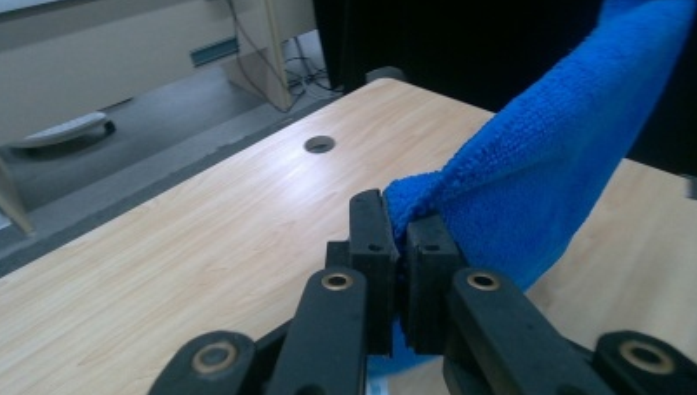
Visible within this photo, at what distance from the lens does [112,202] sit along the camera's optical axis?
1.423 m

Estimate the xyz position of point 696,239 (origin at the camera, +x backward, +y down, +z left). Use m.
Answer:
(-0.411, 0.046, -0.383)

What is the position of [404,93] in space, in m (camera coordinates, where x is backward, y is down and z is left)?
(-0.707, -0.195, -0.104)

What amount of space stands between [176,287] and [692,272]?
0.540 m

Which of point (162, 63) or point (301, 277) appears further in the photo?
point (162, 63)

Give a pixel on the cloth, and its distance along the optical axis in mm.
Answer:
(537, 157), 117 mm

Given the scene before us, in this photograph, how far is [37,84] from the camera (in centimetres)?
118.6

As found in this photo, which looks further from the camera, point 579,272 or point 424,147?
point 424,147

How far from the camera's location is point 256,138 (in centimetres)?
168.0

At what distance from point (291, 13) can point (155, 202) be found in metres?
1.368

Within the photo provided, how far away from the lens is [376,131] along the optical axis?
24.24 inches

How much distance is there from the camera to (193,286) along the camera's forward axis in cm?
40.9

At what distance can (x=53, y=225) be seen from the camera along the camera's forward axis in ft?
4.426

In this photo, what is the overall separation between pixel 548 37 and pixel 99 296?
49.69 inches

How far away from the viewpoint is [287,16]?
63.89 inches

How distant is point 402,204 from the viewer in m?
0.105

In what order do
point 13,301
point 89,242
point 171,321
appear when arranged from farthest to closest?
point 89,242 → point 13,301 → point 171,321

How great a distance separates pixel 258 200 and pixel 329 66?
1.364 metres
